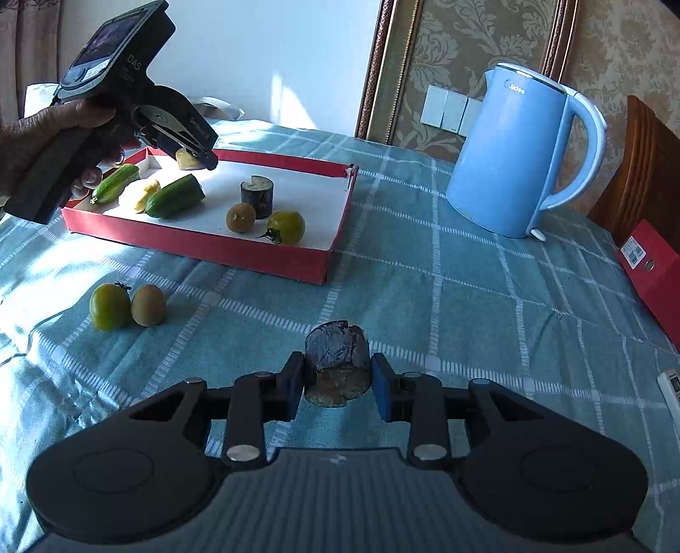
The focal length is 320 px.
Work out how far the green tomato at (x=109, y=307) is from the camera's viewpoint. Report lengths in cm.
Approx. 18.6 cm.
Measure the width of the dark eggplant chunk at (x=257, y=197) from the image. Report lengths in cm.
Approx. 3.3 cm.
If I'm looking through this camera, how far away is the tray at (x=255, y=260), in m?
Approx. 0.257 m.
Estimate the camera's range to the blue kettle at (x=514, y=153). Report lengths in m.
Approx. 0.343 m.
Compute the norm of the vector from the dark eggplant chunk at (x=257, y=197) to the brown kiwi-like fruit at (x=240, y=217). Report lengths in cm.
Approx. 3.3 cm.
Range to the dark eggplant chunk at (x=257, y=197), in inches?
Approx. 12.1 in.
